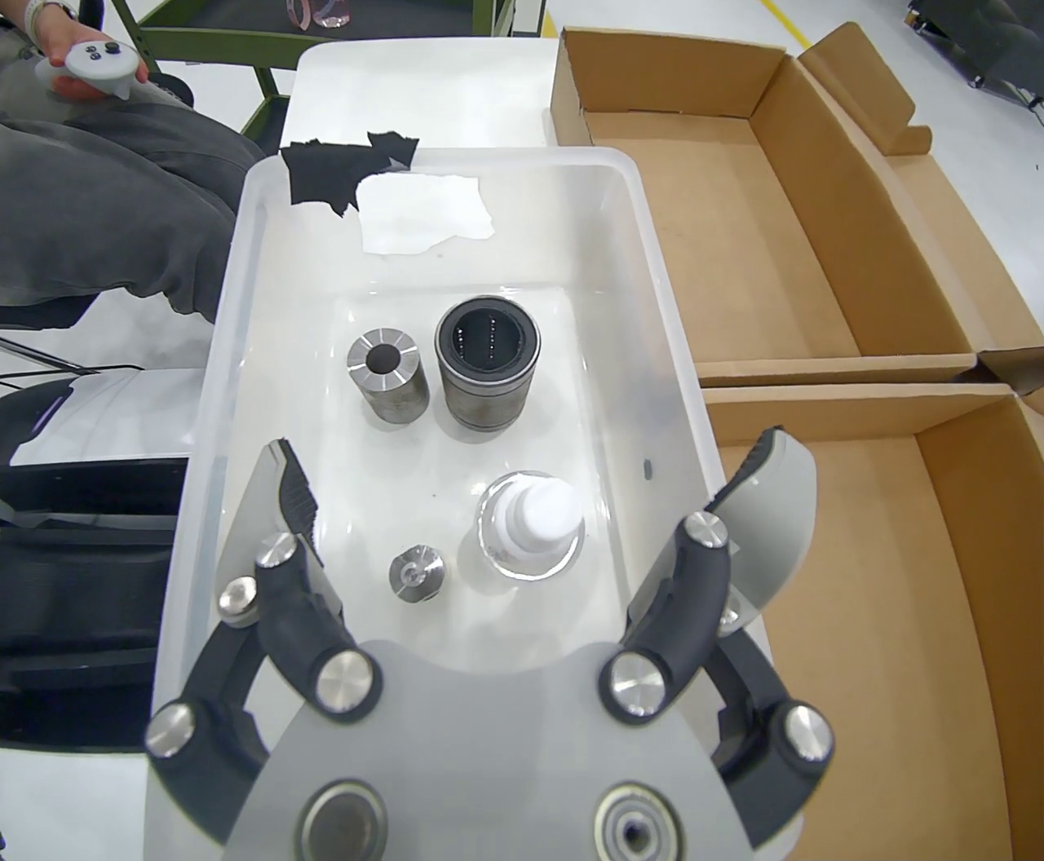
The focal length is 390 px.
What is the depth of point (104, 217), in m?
0.362
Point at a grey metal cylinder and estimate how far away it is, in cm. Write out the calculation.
Position in the image: (386, 368)
Edge pixels: (375, 330), (400, 423)
Size in the image = √((400 − 375)² + (423 − 330)²) = 96 px
Actual size ≈ 5.6 cm
Depth = focal length × actual size ÷ size in the image = 390 × 5.6 ÷ 96 = 22.8 cm
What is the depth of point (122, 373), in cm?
48.7
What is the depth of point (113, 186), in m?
0.362
